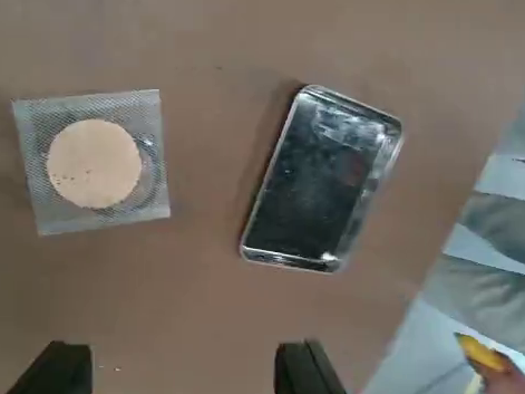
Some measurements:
Which of the tan disc or the shiny metal tray at column 338, row 147 would a compact lightbox more easily hold for photographing?
the tan disc
Suppose a drawer is sized exactly for the tan disc. Could the shiny metal tray at column 338, row 147 go in it?
no
